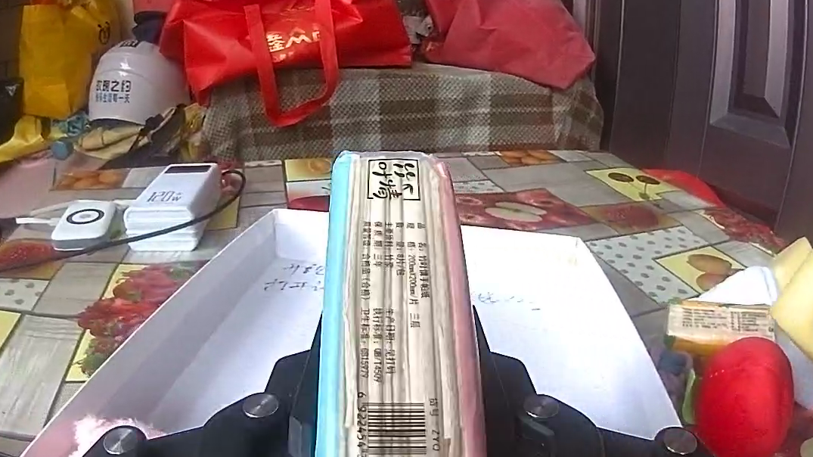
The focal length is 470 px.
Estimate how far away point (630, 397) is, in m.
0.205
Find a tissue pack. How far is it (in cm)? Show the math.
Location: (399, 327)
Edges: (322, 335), (475, 340)
Apparent size = sqrt((475 - 322)^2 + (340 - 335)^2) = 153 px
Real size: about 2.7 cm
Distance = focal length * real size / apparent size = 470 * 2.7 / 153 = 8.3 cm
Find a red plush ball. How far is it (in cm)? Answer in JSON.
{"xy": [743, 399], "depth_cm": 15.5}
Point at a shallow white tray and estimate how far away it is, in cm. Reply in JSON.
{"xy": [221, 275], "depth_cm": 29.0}
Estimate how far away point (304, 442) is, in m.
0.072
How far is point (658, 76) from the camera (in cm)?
86.0
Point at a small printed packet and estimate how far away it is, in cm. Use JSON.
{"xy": [717, 324], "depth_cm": 20.7}
